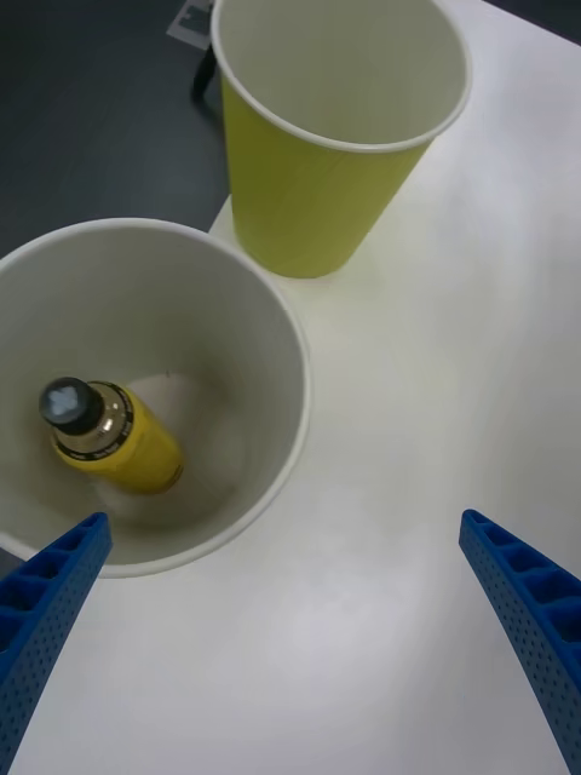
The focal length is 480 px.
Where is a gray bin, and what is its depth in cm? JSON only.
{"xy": [236, 334], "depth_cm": 37.4}
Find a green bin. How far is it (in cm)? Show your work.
Pixel: (308, 205)
Edge pixels: (225, 139), (435, 139)
Apparent span = 435 − 225 = 210 px
True span ≈ 17.9 cm
Distance = focal length × true span / apparent span = 480 × 17.9 / 210 = 40.9 cm
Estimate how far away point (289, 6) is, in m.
0.416
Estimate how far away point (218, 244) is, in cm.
29.7
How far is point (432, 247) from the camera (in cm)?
60.5
